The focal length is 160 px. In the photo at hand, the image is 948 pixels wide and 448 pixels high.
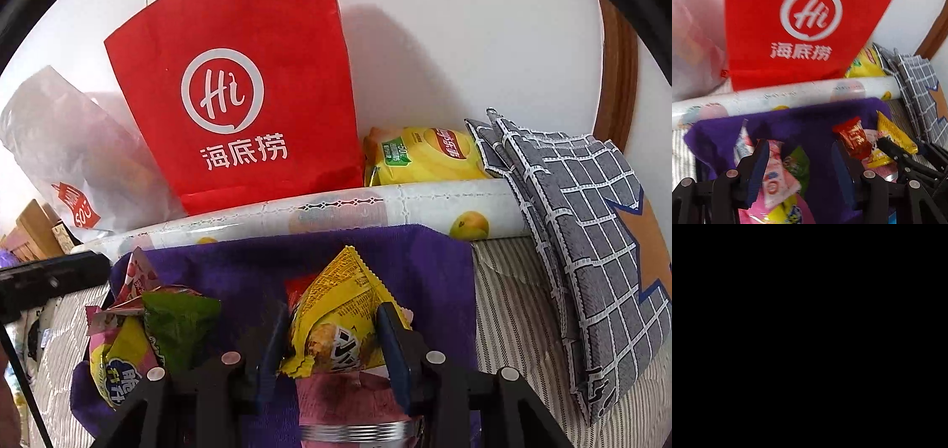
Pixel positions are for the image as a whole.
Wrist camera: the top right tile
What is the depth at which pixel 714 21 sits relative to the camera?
0.743 feet

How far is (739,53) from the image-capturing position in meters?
0.20

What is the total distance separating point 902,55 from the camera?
0.40 m

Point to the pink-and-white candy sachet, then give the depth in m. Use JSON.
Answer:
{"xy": [771, 175], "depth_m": 0.141}

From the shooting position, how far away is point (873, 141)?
0.27m

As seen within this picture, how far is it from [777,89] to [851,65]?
0.18m

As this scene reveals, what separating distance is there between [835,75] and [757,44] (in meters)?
0.16

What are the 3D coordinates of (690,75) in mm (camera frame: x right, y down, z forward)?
(-170, -49, 173)

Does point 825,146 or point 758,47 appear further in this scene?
point 825,146

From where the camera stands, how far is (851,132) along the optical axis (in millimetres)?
253

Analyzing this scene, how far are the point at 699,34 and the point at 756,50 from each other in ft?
0.33

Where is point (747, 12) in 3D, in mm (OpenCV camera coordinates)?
(-73, -117, 149)

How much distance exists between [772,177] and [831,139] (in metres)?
0.14

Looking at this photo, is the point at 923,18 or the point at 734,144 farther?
the point at 923,18

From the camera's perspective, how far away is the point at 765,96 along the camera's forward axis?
22.0 centimetres

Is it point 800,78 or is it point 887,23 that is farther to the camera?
point 887,23

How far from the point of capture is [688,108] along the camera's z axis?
0.561 ft

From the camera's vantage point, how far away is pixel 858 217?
0.20 metres
